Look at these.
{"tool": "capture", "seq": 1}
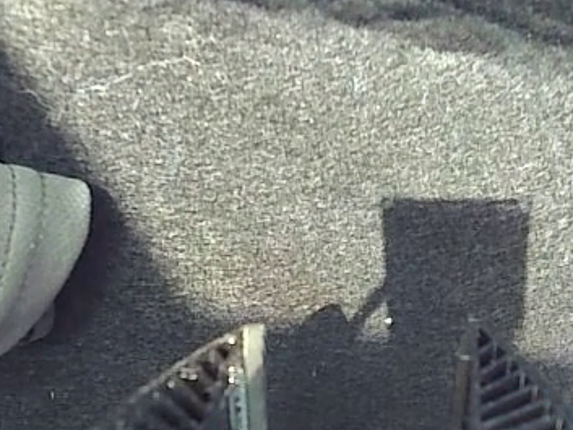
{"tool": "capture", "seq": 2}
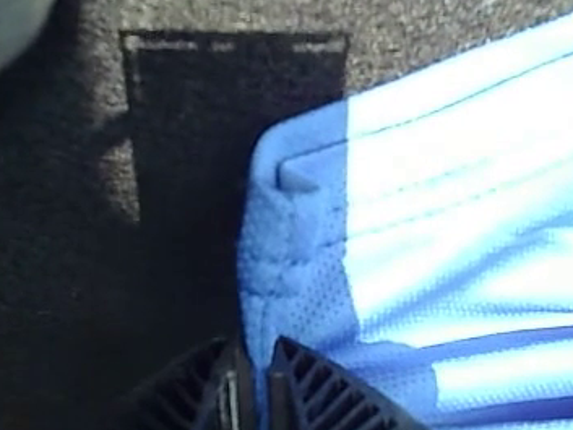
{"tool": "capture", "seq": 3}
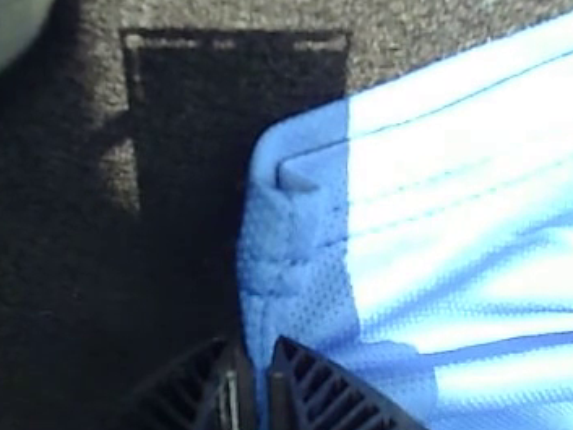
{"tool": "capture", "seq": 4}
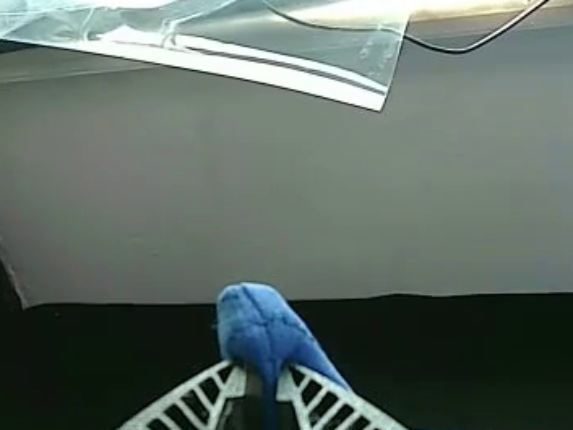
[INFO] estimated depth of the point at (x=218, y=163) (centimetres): 65.5
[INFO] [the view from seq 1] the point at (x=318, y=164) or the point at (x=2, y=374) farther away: point at (x=2, y=374)
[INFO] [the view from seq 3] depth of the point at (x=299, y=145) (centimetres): 14.3
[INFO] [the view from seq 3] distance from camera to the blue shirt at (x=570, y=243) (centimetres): 15.5
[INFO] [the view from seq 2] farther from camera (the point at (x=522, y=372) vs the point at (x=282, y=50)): point at (x=522, y=372)
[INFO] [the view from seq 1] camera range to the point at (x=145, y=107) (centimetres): 16.2
